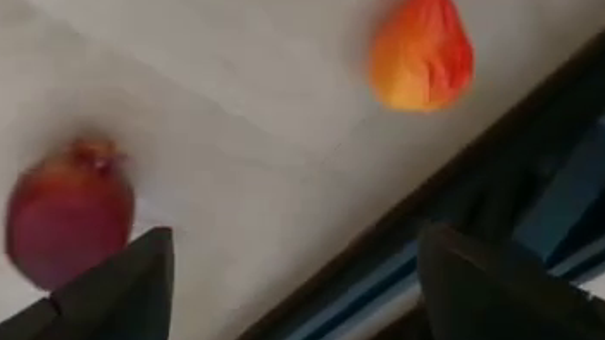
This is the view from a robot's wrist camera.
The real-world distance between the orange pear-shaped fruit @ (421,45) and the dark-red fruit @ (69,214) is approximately 117 millimeters.
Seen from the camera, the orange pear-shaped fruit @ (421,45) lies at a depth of 153 millimeters.
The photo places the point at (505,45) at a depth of 175 millimeters.
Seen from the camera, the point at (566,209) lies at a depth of 178 millimeters.
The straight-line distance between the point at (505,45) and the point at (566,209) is 53 millimeters.
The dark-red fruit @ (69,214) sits 170 millimeters from the camera.
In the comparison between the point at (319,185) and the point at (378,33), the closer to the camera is the point at (378,33).
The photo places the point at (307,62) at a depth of 175 millimeters.
